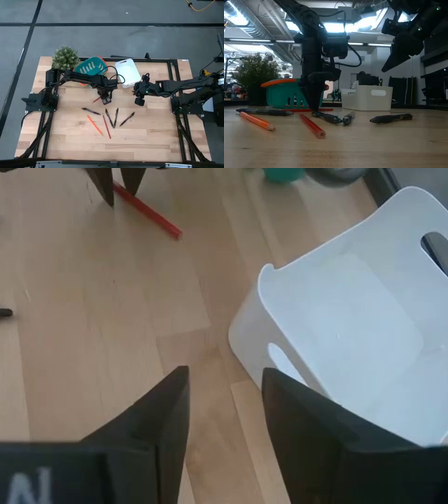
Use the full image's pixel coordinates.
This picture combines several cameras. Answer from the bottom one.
Out of the surface at (415, 486) and the surface at (333, 317), which is closer in?
A. the surface at (415, 486)
B. the surface at (333, 317)
A.
Is the surface at (151, 289) set back farther from the camera than the white bin near (368, 328)?
A. Yes
B. No
B.
Please report the distance between the lens and the surface at (220, 254).
A. 103mm
B. 275mm
C. 168mm
B.
